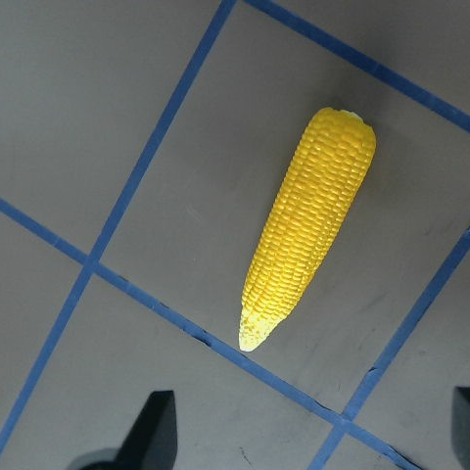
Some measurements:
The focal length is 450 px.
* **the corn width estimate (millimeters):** 47
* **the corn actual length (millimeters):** 184
